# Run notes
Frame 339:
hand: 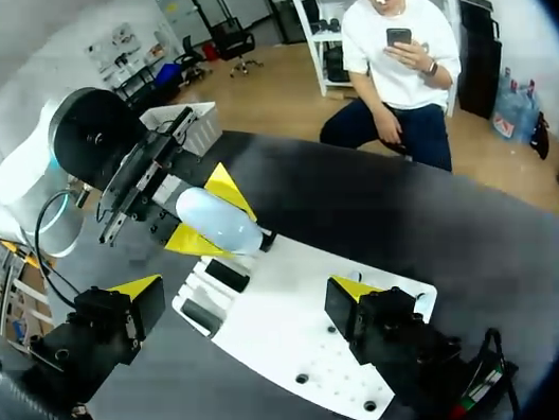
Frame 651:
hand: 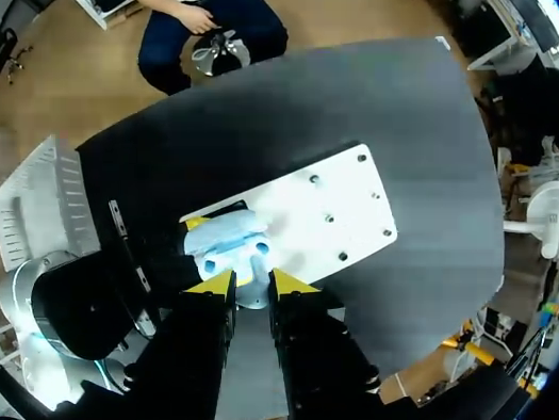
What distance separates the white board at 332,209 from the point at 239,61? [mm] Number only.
1081
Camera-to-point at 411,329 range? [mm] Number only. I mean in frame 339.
57
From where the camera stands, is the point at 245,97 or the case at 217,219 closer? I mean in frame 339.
case at 217,219
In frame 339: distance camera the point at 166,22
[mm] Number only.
2981
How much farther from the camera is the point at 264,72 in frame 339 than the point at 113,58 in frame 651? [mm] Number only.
1549
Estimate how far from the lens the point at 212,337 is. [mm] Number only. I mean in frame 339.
231
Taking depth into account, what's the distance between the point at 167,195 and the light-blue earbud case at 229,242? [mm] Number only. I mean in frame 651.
227
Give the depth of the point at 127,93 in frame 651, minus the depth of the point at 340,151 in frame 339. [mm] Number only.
616
